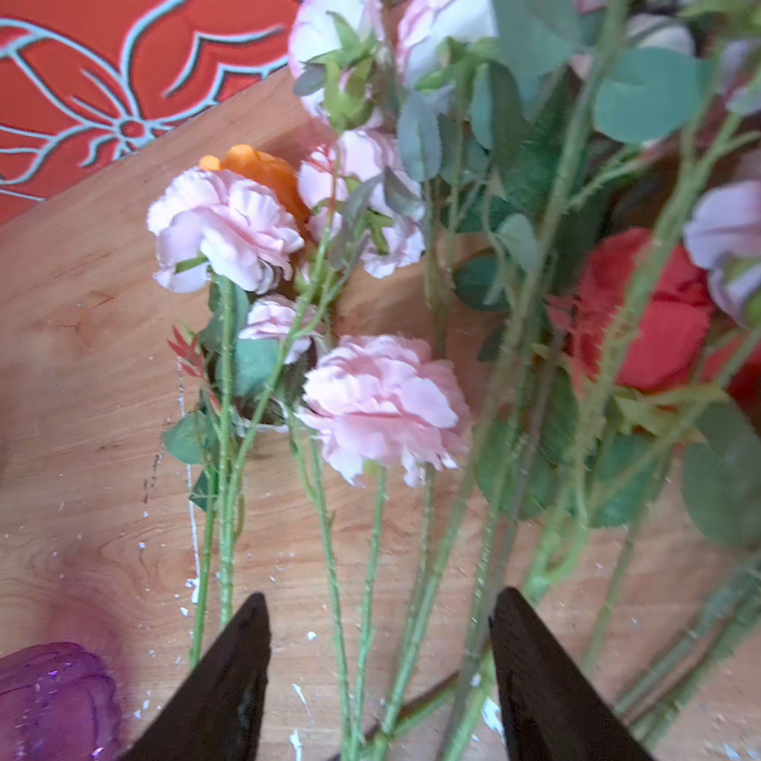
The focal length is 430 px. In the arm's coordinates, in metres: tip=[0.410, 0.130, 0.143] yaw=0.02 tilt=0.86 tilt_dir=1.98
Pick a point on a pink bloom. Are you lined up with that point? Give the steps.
Pink bloom: at (383, 410)
Spot straight below the gripper: (477, 559)
Offset right in the picture ≈ -0.026 m
Offset up in the picture ≈ 0.057 m
Picture right, in the arm's axes = (cos(yaw), sin(yaw)) = (cos(0.02), sin(0.02)) = (1.000, 0.020)
Picture up, in the arm's axes = (-sin(yaw), cos(yaw)) = (-0.020, 1.000)
Move = offset right · picture right + offset up · picture up = -0.026 · (1.000, 0.020) + 0.057 · (-0.020, 1.000) = (-0.027, 0.056) m
Goal = tip + move = (0.410, 0.130) + (-0.027, 0.056) = (0.383, 0.186) m
Length of the move = √((-0.027)² + 0.056²) = 0.062 m
Lined up (within 0.02 m)? 0.062 ≥ 0.02, so no
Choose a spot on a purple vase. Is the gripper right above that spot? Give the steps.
Purple vase: at (33, 706)
Spot straight below the gripper: (477, 559)
Offset right in the picture ≈ -0.241 m
Offset up in the picture ≈ -0.074 m
Picture right, in the arm's axes = (cos(yaw), sin(yaw)) = (cos(0.02), sin(0.02)) = (1.000, 0.020)
Picture up, in the arm's axes = (-sin(yaw), cos(yaw)) = (-0.020, 1.000)
Move = offset right · picture right + offset up · picture up = -0.241 · (1.000, 0.020) + (-0.074) · (-0.020, 1.000) = (-0.240, -0.079) m
Goal = tip + move = (0.410, 0.130) + (-0.240, -0.079) = (0.170, 0.051) m
Length of the move = √((-0.240)² + (-0.079)²) = 0.253 m
Lined up (within 0.02 m)? 0.253 ≥ 0.02, so no
